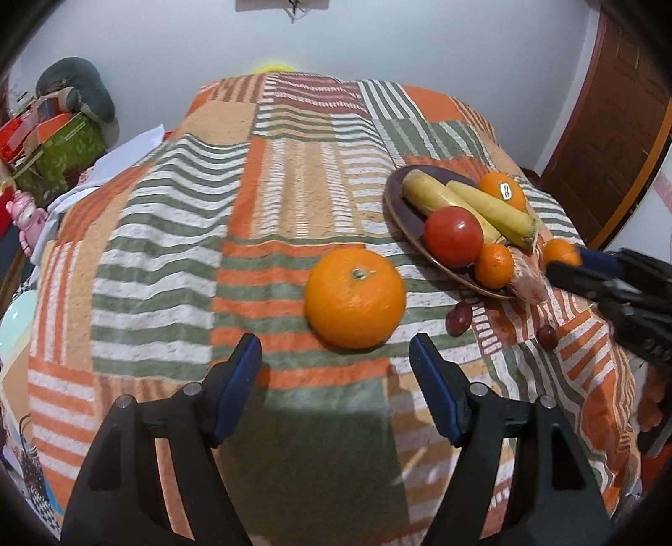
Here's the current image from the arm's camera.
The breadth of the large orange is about 6.1 cm.
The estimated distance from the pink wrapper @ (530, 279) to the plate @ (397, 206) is 13.5 cm.
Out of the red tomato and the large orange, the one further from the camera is the red tomato.
